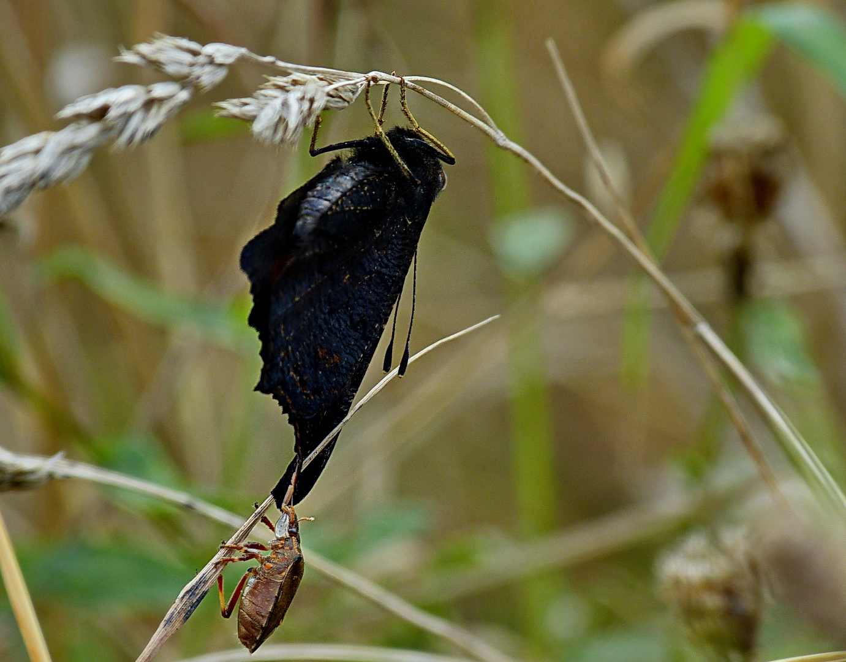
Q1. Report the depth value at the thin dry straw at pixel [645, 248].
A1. 12.0 cm

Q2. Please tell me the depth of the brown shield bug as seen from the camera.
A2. 9.9 cm

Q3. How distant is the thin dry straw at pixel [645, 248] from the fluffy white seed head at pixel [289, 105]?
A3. 5.0 cm

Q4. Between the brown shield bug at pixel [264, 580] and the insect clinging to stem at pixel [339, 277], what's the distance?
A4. 2.8 cm

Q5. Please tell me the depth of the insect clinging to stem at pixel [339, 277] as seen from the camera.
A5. 8.9 cm

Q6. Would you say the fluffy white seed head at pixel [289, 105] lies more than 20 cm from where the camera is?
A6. no

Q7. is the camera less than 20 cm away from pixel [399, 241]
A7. yes

